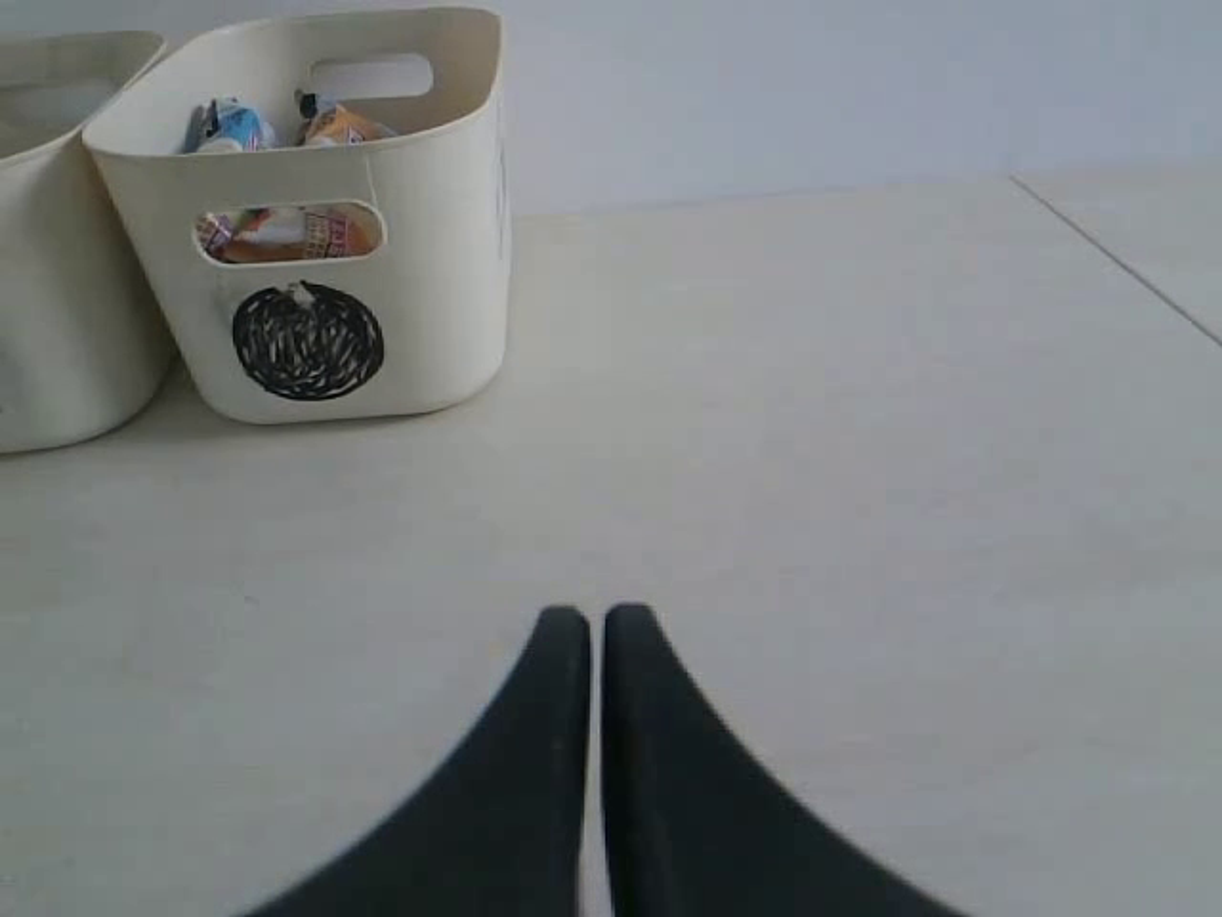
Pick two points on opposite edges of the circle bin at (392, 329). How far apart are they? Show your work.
Physical span ≈ 16.6 cm
Edges: (127, 231), (505, 204)
Span in pixels = √((505 − 127)² + (231 − 204)²) = 379 px
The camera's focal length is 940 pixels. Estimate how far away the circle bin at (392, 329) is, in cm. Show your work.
Depth = focal length × physical span ÷ span in pixels = 940 × 16.6 ÷ 379 = 41.2 cm
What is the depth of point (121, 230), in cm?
44.7
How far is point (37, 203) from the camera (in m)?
0.407
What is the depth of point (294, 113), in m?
0.596
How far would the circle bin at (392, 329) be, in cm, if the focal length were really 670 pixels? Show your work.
Depth = focal length × physical span ÷ span in pixels = 670 × 16.6 ÷ 379 = 29.3 cm
